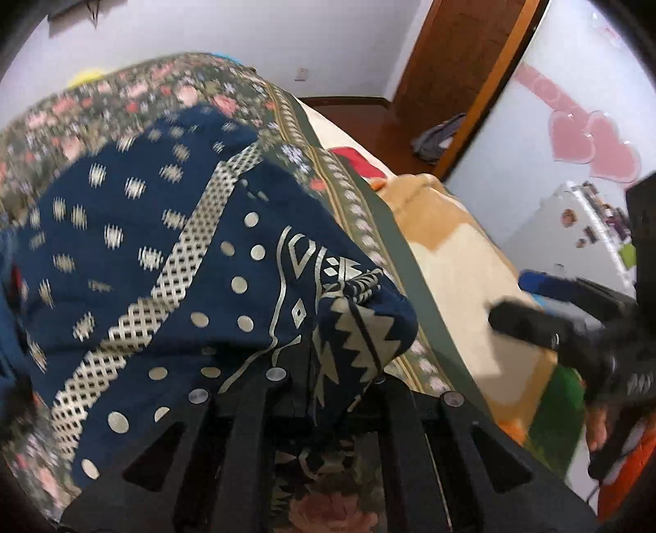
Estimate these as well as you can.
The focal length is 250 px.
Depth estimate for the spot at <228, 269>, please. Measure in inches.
approximately 4.6 inches

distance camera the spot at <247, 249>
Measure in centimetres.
approximately 12.3 centimetres

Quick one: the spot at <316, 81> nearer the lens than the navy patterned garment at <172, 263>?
nope

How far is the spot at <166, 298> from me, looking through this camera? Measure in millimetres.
approximately 100 millimetres

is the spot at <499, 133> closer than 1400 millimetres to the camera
yep

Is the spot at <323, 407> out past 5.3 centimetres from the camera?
yep

